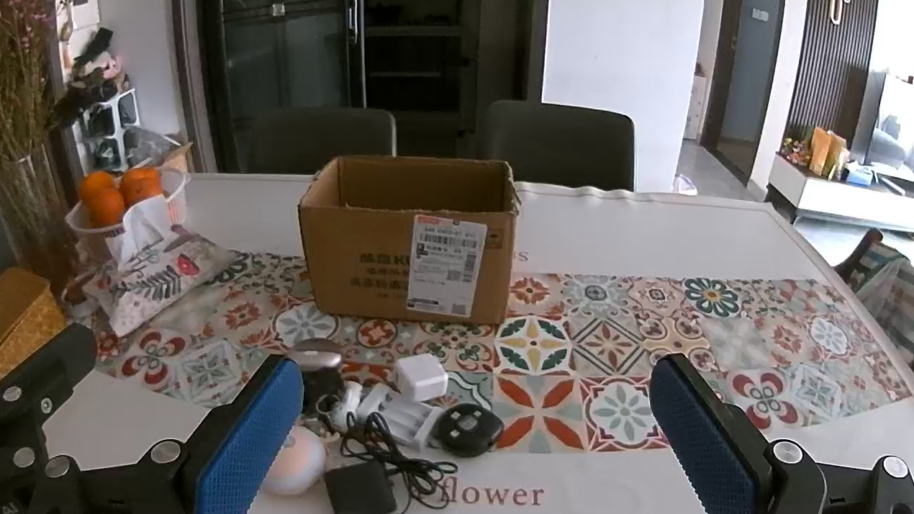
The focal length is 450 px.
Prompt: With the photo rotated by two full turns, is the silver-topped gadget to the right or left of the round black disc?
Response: left

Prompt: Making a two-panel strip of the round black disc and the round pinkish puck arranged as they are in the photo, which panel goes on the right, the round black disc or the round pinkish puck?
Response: the round black disc

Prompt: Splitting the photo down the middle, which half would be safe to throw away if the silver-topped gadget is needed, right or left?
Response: right

